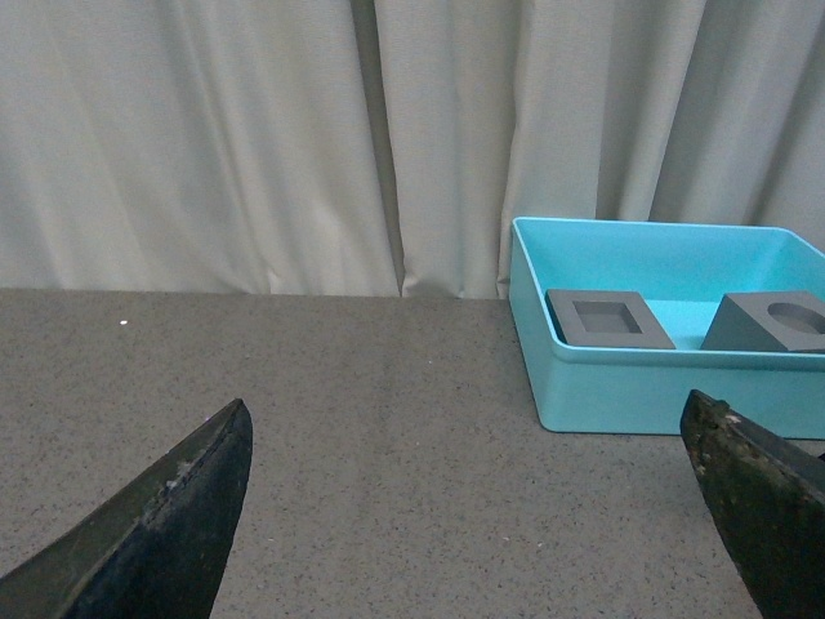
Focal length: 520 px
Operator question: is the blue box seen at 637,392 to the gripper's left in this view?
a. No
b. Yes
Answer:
a
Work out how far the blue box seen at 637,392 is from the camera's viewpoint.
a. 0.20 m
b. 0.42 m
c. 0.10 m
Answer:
b
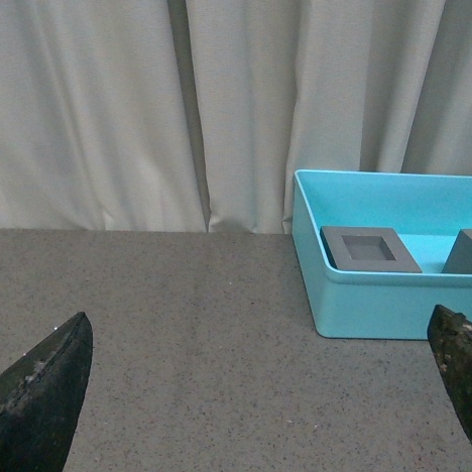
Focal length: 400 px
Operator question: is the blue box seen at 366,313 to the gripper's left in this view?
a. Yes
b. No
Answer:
b
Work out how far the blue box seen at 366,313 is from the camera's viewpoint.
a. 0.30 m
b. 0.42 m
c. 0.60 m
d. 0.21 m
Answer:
b
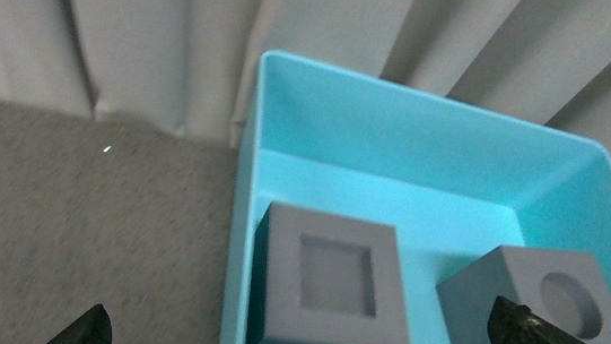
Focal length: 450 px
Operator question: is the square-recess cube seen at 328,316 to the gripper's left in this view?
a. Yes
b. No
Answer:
b
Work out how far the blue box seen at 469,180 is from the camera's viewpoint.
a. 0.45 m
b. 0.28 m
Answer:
a
